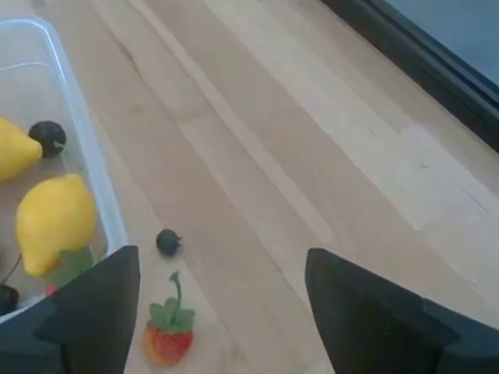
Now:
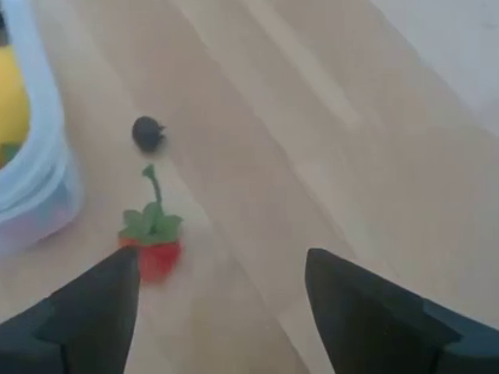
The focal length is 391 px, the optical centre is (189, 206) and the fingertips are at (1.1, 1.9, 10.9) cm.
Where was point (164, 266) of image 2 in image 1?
[180, 352]
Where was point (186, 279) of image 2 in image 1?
[197, 365]
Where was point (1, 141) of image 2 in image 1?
[61, 248]
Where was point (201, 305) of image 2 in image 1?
out of view
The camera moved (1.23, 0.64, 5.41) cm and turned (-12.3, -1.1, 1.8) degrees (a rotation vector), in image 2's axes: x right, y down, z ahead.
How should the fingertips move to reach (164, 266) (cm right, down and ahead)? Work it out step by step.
Match in image 1: (180, 352)
Lens distortion: small
Corrected for the turn = (180, 352) rotated by (12.3, 1.1, -1.8) degrees = (191, 262)
Shift in x = 191 - 164 = 27 px
Pixels from centre = 191 - 189 = 2 px
Depth = (focal length × move right - pixels from centre × move ahead) / shift = (391 × 1.23 - 2 × 5.41) / 27 = (480.93 - 10.82) / 27 = 470.11 / 27 = 17.4 cm
Right of the camera = (x - centre x) × depth / focal length = (164 - 189) × 17.4 / 391 = -1.1 cm
Down from the camera = (y - centre y) × depth / focal length = (266 - 206) × 17.4 / 391 = 2.7 cm
From the fingertips = (right, down, depth) - fingertips = (-1.1, 2.7, 17.4) - (1.1, 1.9, 10.9) = (-2.2, 0.8, 6.5) cm
Between the fingers? no
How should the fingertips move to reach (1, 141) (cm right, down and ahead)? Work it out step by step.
Match in image 1: (61, 248)
Lens distortion: small
Corrected for the turn = (61, 248) rotated by (12.3, 1.1, -1.8) degrees = (69, 168)
Shift in x = 69 - 1 = 68 px
Pixels from centre = 69 - 189 = -120 px
Depth = (focal length × move right - pixels from centre × move ahead) / shift = (391 × 1.23 - (-120) × 5.41) / 68 = (480.93 - (-649.2)) / 68 = 1130.13 / 68 = 16.6 cm
Right of the camera = (x - centre x) × depth / focal length = (1 - 189) × 16.6 / 391 = -8.0 cm
Down from the camera = (y - centre y) × depth / focal length = (141 - 206) × 16.6 / 391 = -2.8 cm
From the fingertips = (right, down, depth) - fingertips = (-8.0, -2.8, 16.6) - (1.1, 1.9, 10.9) = (-9.1, -4.7, 5.7) cm
Between the fingers? no
